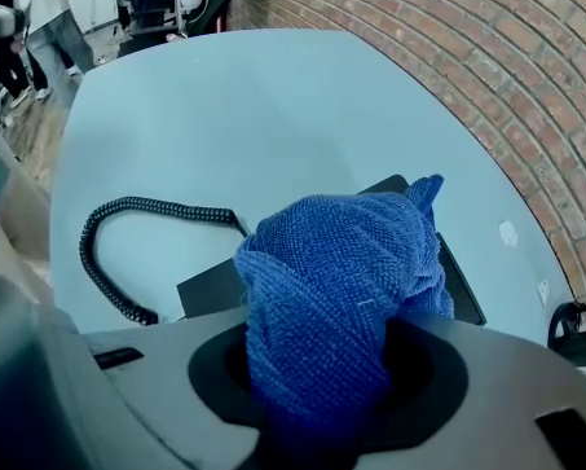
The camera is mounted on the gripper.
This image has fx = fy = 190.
**Question:** Give the depth of the spot at x=413, y=148 relative to the camera. Answer in inches.
**Answer:** 10.6 in.

**Question:** From this vantage point, how far off is the spot at x=303, y=190? Answer in inches.
**Answer:** 8.8 in.

**Question:** Guess how far the bunched blue cloth at x=340, y=302 is from the lens. Answer in inches. It may not be in the frame, in which case answer "NOT_FOUND".
**Answer:** 2.9 in.

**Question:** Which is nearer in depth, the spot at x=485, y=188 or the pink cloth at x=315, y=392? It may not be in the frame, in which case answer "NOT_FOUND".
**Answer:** NOT_FOUND

